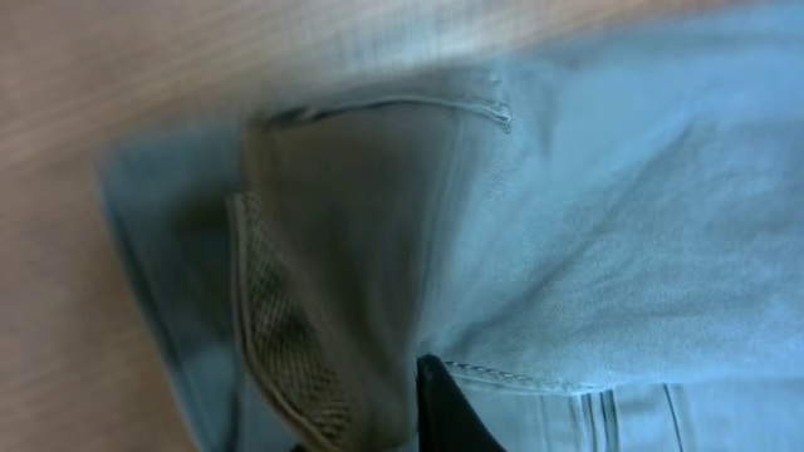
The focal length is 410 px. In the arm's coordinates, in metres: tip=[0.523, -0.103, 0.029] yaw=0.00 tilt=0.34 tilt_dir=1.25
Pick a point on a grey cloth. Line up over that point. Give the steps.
Grey cloth: pixel (534, 212)
Spot straight below the gripper: (388, 318)
Gap right in the picture ≈ 0.048 m
Gap up in the picture ≈ 0.033 m
Picture right, in the arm's axes = (cos(yaw), sin(yaw)) = (cos(0.00), sin(0.00)) = (1.000, 0.000)
Picture up, in the arm's axes = (-sin(yaw), cos(yaw)) = (0.000, 1.000)
Move = gap right · picture right + gap up · picture up = 0.048 · (1.000, 0.000) + 0.033 · (0.000, 1.000) = (0.048, 0.033) m
Target = tip + move = (0.523, -0.103) + (0.048, 0.033) = (0.571, -0.070) m
Length of the move = √(0.048² + 0.033²) = 0.058 m
Already lined up (within 0.02 m)? 0.058 ≥ 0.02, so no
